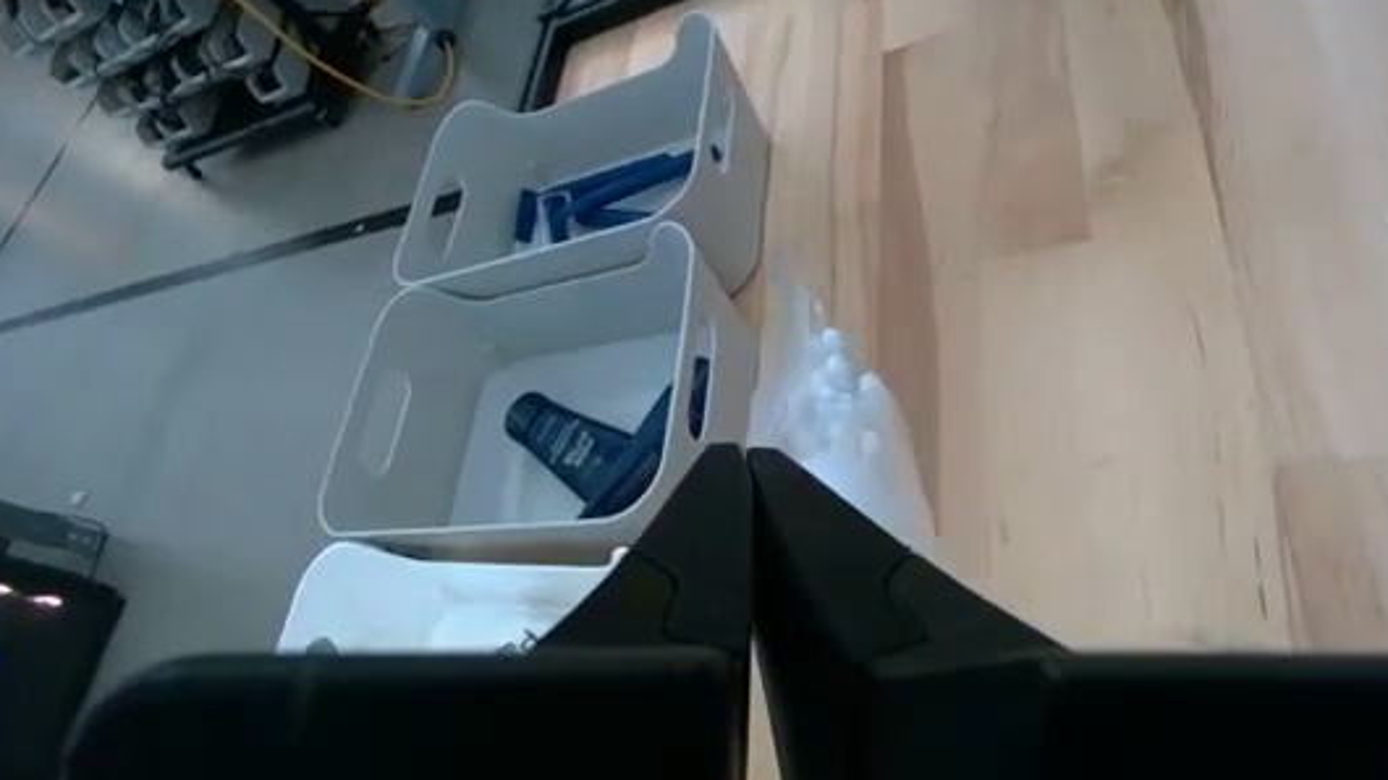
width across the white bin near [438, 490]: 9 inches
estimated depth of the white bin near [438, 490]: 18 inches
